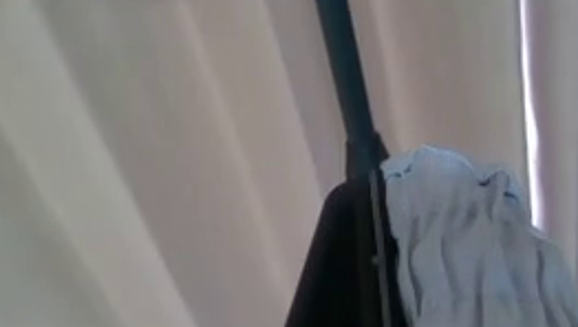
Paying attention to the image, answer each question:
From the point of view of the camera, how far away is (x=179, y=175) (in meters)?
0.726

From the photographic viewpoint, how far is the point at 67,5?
0.608 meters

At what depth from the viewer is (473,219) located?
112 millimetres

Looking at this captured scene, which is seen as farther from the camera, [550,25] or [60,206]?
[60,206]

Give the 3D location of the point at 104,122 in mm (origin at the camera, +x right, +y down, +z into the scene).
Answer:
(-165, -36, 663)

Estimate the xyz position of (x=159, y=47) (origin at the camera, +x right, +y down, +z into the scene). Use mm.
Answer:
(-115, -102, 662)

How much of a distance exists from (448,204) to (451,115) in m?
0.615

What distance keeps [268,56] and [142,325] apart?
1.266ft

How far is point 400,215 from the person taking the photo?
0.115 m

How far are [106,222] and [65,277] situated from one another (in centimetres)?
11.6

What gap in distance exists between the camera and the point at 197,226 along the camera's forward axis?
2.494 ft

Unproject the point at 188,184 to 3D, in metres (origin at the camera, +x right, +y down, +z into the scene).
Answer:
(-0.101, 0.022, 0.734)

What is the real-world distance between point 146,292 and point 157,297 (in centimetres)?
1.3

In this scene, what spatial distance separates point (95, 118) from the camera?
2.152 ft

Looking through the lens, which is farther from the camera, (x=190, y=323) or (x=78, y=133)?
(x=190, y=323)

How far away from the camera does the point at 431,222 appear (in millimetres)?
113

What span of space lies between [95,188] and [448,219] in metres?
0.637

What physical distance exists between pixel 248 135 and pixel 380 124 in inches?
5.24

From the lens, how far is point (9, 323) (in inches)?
31.46

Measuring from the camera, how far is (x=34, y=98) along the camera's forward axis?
65.9 centimetres

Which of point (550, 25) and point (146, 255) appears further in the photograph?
point (146, 255)
